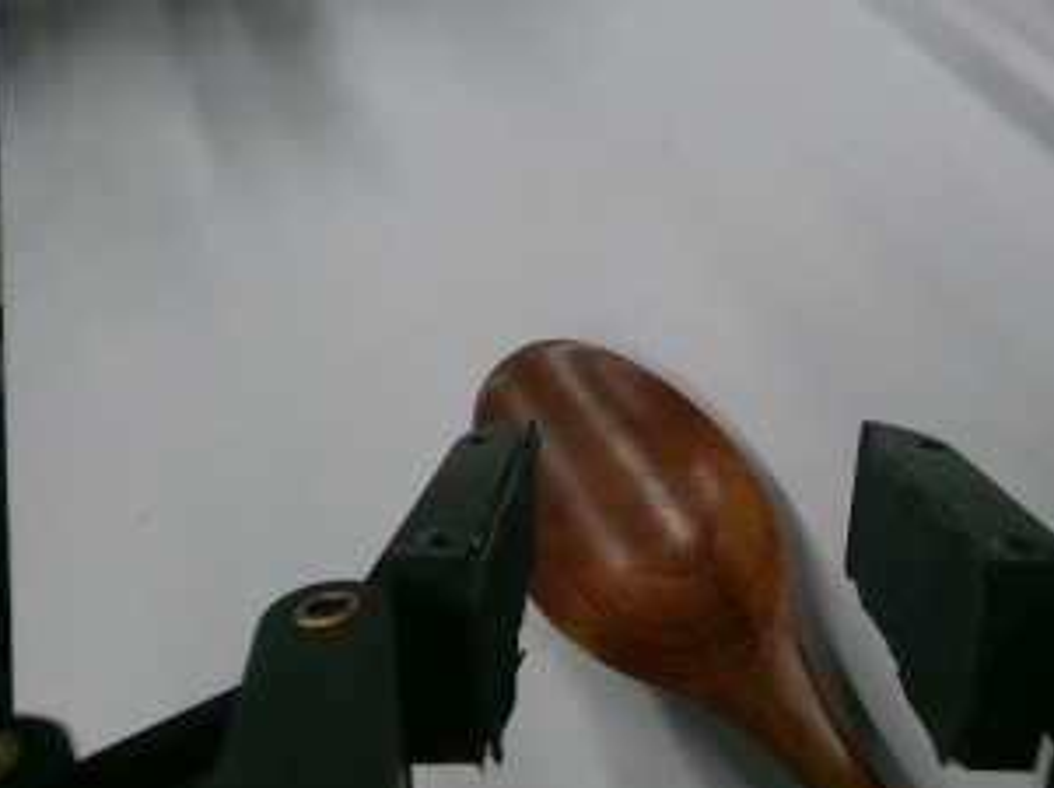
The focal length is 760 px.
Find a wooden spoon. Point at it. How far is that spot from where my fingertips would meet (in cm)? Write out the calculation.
Where the fingertips would meet: at (678, 479), depth ≈ 11.2 cm
Wooden spoon: at (649, 527), depth ≈ 10.3 cm
Forward = object depth − fingertip depth = 10.3 − 11.2 = -0.9 cm
Right of the fingertips ≈ -0.5 cm
Down from the fingertips ≈ 0.6 cm
Straight-line distance = √(forward² + right² + down²) = √((-0.9)² + (-0.5)² + 0.6²) = 1.2 cm
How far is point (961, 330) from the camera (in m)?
0.136
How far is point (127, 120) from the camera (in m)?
0.235
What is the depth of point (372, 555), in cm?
14.3
